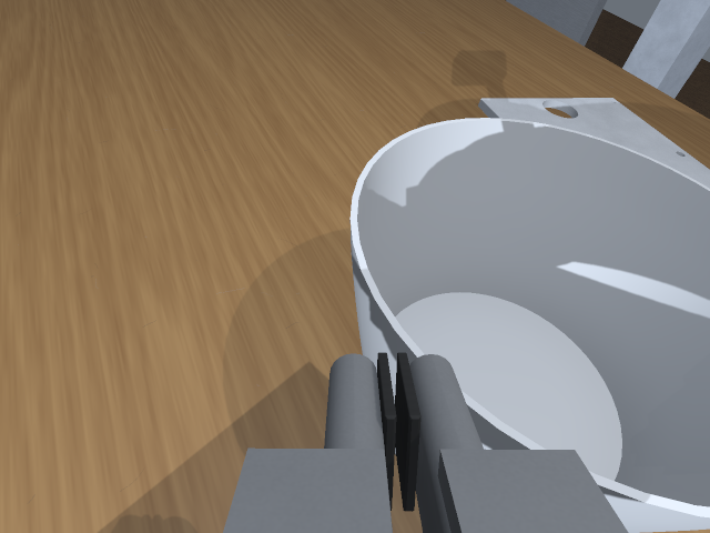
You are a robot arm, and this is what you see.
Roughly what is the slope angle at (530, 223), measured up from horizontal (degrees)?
76 degrees.
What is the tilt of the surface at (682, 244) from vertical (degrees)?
12 degrees.
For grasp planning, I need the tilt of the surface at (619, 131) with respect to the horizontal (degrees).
0 degrees.
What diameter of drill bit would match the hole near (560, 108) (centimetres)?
4.5 cm.
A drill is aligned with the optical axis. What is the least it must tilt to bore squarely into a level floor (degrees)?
45 degrees.
